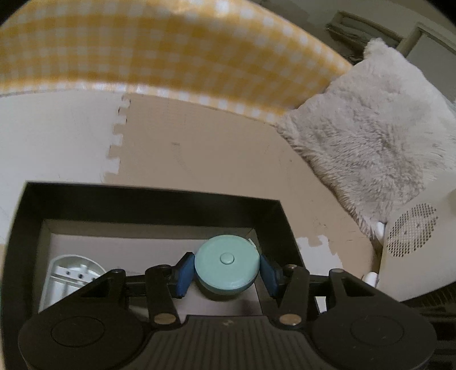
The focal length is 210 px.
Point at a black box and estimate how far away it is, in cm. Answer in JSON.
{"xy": [148, 202], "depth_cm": 14.1}
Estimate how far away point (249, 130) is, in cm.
38.2
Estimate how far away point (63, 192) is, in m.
0.108
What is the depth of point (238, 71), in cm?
31.5
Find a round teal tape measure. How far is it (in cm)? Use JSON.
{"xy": [227, 267], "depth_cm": 14.3}
